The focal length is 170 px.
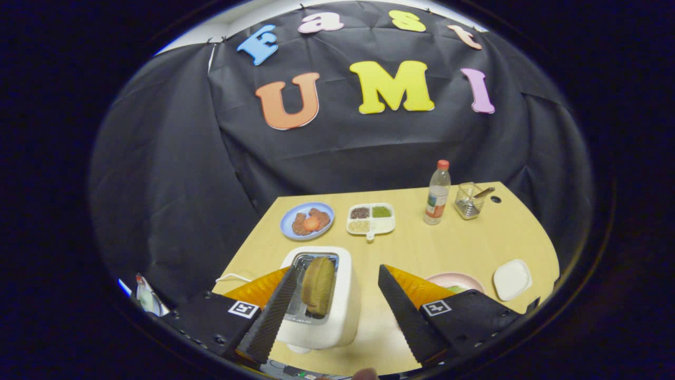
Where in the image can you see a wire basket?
(468, 203)

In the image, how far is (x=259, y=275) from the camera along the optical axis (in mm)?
406

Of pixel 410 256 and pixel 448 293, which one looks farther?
pixel 410 256

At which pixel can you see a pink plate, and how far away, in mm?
(447, 279), 286 mm

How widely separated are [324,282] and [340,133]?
70.6cm

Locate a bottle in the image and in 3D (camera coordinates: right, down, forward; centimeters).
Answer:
(437,193), at (27.2, 0.4, 43.4)

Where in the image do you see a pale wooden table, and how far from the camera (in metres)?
(422,248), 0.417 metres

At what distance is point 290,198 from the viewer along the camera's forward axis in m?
0.823

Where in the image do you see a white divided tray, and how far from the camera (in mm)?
(387,226), 512 mm

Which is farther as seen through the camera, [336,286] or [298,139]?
[298,139]

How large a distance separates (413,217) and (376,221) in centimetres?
13.4

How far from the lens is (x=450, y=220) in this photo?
19.23 inches

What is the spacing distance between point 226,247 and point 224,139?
66.3cm

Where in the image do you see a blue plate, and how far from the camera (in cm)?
(290, 214), 64.9 cm

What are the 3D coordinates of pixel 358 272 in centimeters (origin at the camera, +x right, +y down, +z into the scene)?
(4.2, 23.5, 39.0)

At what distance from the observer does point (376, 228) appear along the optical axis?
51.2 cm

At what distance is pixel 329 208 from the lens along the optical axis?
0.634m

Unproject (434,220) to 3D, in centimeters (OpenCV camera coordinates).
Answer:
(29.3, 10.1, 48.0)

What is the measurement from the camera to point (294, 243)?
0.527m

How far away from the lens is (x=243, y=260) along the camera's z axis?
46.5 cm

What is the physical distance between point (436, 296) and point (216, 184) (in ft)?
3.006

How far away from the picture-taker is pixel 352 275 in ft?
0.812

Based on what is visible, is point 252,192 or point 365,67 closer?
point 365,67
